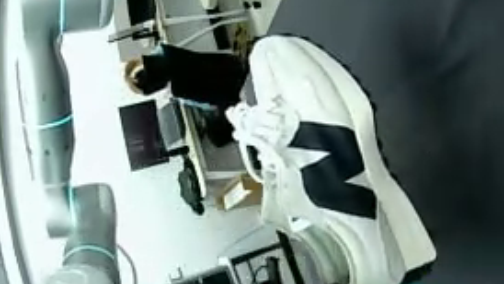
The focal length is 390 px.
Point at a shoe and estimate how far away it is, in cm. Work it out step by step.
Position in the image: (324, 172)
Opposite edges: (264, 198), (378, 147)
Span in the image = √((378 - 264)² + (198 - 147)²) = 125 px
Physical span ≈ 12.1 cm
Distance from the camera = focal length · physical span / span in the image = 390 · 12.1 / 125 = 37.8 cm
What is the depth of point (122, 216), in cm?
312.2
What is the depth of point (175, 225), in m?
3.256
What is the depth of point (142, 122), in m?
3.255
